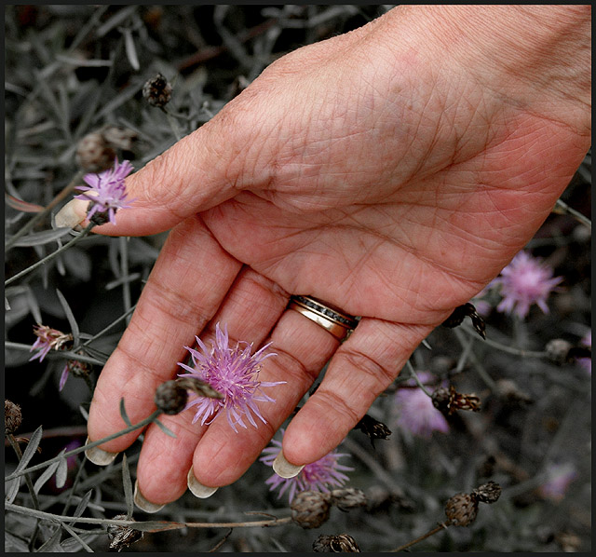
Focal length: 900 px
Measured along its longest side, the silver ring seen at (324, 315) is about 2.0 centimeters.
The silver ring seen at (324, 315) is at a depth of 26.2 centimeters.
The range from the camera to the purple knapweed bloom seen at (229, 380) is 23.6 centimeters.
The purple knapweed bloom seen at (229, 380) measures 2.8 centimeters across.
